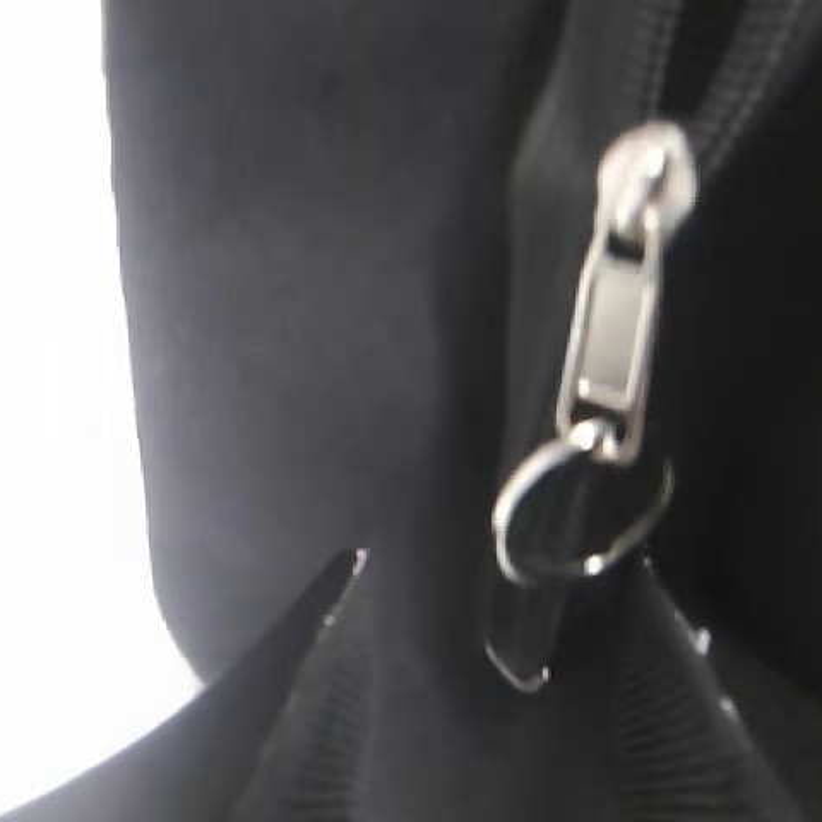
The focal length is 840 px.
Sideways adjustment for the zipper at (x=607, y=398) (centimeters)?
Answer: Right: 1.1 centimeters.
